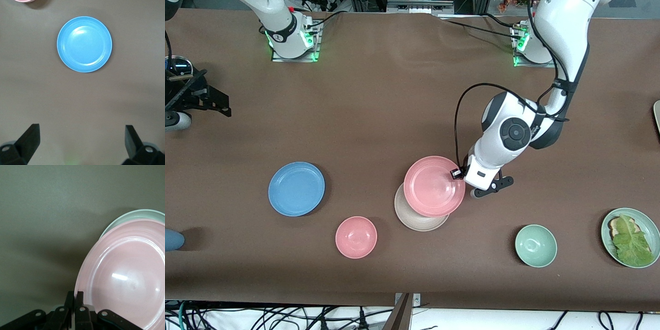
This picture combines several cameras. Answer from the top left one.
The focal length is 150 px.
I need the distance from the fingertips to the blue plate at (84, 44). I need it in cm. Digits only.
41.4
